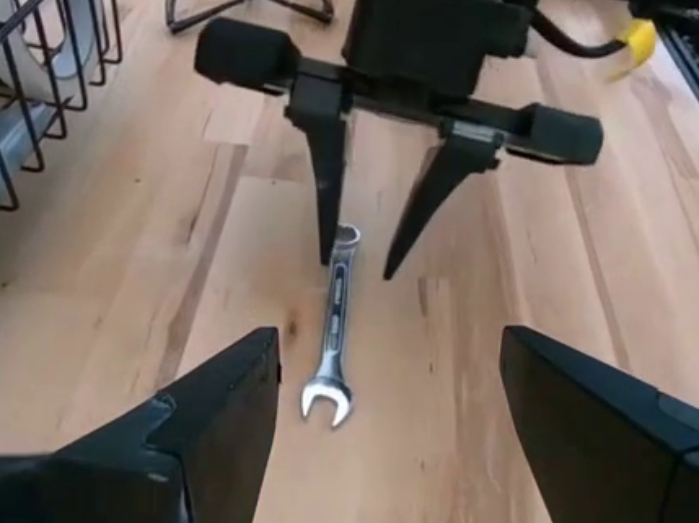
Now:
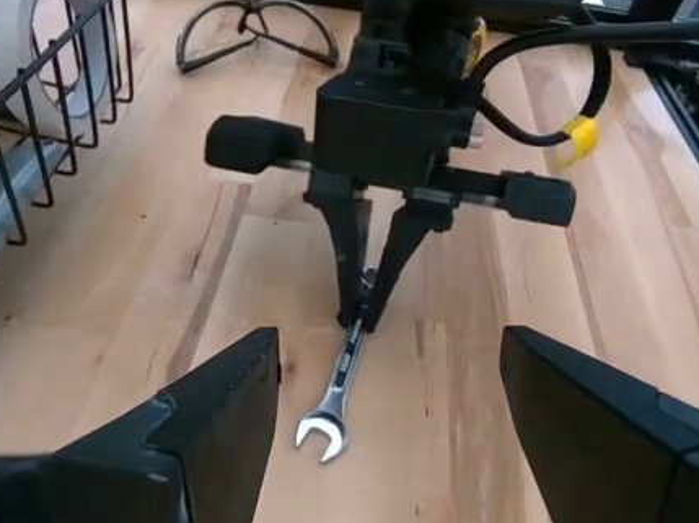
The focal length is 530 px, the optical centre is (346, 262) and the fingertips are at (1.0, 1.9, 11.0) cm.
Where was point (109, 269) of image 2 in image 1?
[105, 234]
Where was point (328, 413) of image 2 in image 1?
[332, 379]
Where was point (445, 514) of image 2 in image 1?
[451, 469]
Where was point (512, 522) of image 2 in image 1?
[518, 480]
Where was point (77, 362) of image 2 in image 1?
[75, 326]
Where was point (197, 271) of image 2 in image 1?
[195, 234]
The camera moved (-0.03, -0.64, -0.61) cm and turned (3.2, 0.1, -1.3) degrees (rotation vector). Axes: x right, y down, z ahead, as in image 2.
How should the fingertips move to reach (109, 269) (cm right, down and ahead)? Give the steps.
Same point in image 1: (105, 234)
Lens distortion: small
Without the rotation = (105, 234) rotated by (-3.2, -0.1, 1.3) degrees = (105, 258)
Disparity in y = 258 - 269 = -11 px
Pixels from centre = 258 - 262 = -4 px
Depth = (focal length · move down - pixels from centre · move ahead) / disparity = (530 · (-0.64) - (-4) · (-0.61)) / (-11) = (-339.2 - 2.44) / (-11) = -341.64 / (-11) = 31.1 cm
Right of the camera = (x - centre x) · depth / focal length = (109 - 346) · 31.1 / 530 = -13.9 cm
Down from the camera = (y - centre y) · depth / focal length = (269 - 262) · 31.1 / 530 = 0.4 cm
From the fingertips = (right, down, depth) - fingertips = (-13.9, 0.4, 31.1) - (1.0, 1.9, 11.0) = (-14.9, -1.5, 20.1) cm
Is that point where the fingertips would close? no
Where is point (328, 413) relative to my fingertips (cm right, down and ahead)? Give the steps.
Same point in image 1: (332, 379)
Lens distortion: small
Without the rotation = (332, 379) rotated by (-3.2, -0.1, 1.3) degrees = (328, 410)
Disparity in y = 410 - 413 = -3 px, too small to triangulate
Depth ≈ 25.7 cm
Right of the camera = (x - centre x) · depth / focal length = (328 - 346) · 25.7 / 530 = -0.9 cm
Down from the camera = (y - centre y) · depth / focal length = (413 - 262) · 25.7 / 530 = 7.3 cm
From the fingertips = (right, down, depth) - fingertips = (-0.9, 7.3, 25.7) - (1.0, 1.9, 11.0) = (-1.9, 5.4, 14.7) cm
Is that point where the fingertips would close? no
